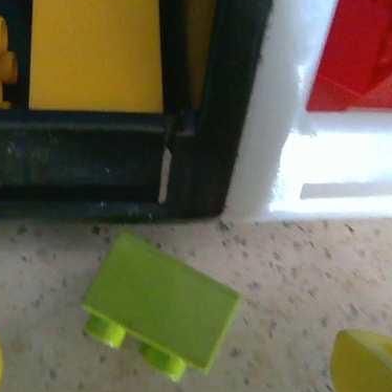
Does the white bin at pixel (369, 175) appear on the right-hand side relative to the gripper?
Yes
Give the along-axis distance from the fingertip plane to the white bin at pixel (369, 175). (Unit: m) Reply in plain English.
Measured along the approach axis, the fingertips are short of the white bin at pixel (369, 175) by 0.023 m.
